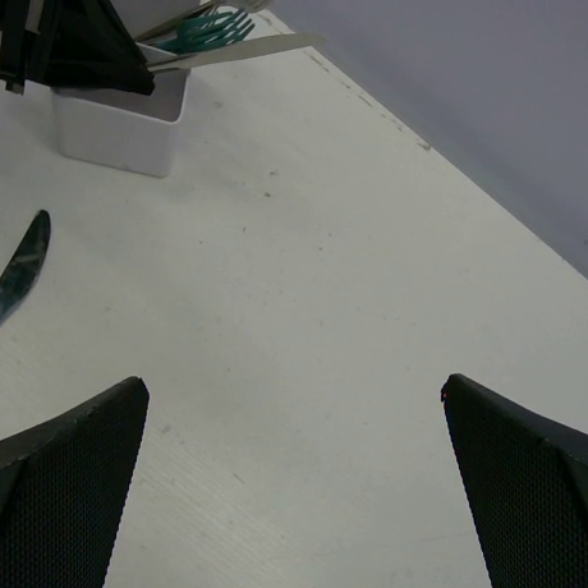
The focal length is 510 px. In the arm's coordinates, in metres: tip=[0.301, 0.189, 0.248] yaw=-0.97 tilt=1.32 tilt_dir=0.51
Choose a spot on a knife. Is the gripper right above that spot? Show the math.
Knife: at (266, 45)
Where the gripper would land: (188, 471)
Error right in the image: about 0.012 m
Error up in the image: about 0.281 m
Image right, in the arm's axes = (cos(yaw), sin(yaw)) = (cos(-0.97), sin(-0.97)) = (0.565, -0.825)
Image up, in the arm's axes = (-sin(yaw), cos(yaw)) = (0.825, 0.565)
Move = error right * image right + error up * image up = 0.012 * (0.565, -0.825) + 0.281 * (0.825, 0.565) = (0.239, 0.149) m
Goal = tip + move = (0.301, 0.189) + (0.239, 0.149) = (0.540, 0.338) m
Distance to move = sqrt(0.239^2 + 0.149^2) = 0.282 m
Lined up (within 0.02 m)? 0.282 >= 0.02, so no
